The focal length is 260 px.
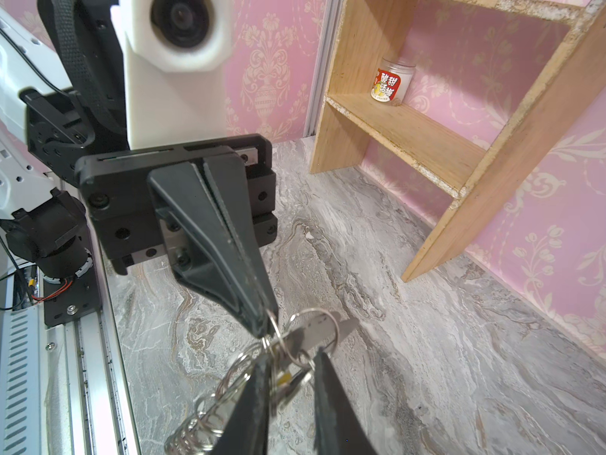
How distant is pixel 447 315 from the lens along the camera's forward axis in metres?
0.514

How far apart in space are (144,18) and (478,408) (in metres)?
0.561

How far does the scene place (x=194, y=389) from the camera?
0.353 meters

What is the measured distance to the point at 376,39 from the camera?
1.936 ft

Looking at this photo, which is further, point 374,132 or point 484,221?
point 484,221

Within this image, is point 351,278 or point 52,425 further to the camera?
point 351,278

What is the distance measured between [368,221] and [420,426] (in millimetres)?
399

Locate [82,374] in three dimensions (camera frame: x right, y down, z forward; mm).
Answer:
(-302, 188, 340)

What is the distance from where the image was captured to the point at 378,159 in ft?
2.632

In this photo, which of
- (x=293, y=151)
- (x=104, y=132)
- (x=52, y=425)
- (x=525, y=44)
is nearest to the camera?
(x=104, y=132)

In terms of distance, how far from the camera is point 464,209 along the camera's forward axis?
1.419ft

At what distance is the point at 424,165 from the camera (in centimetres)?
44.7

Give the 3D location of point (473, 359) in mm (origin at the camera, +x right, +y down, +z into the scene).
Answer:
(294, 213, 462)

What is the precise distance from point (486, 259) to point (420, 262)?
0.830 ft

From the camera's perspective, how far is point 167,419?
0.326m

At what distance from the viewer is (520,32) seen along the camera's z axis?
477mm

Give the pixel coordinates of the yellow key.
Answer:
[283,378]

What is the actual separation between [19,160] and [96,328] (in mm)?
240
